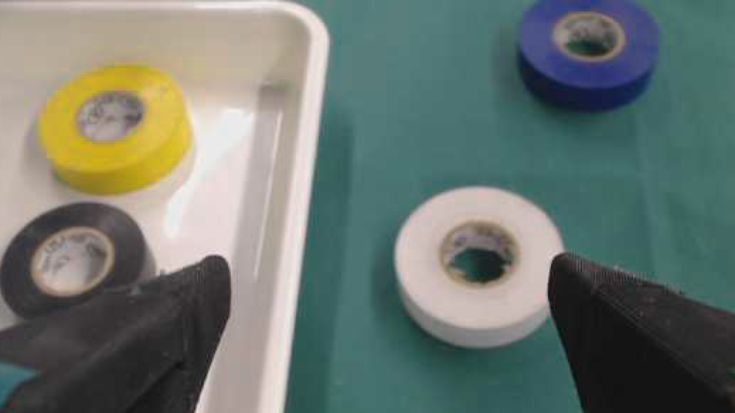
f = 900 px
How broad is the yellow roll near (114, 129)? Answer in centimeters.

7.3

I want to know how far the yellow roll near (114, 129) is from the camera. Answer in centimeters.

45.6

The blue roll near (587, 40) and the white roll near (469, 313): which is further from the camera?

blue roll

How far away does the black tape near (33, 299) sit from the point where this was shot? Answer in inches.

15.7

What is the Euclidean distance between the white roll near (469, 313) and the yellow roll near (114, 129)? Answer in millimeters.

205

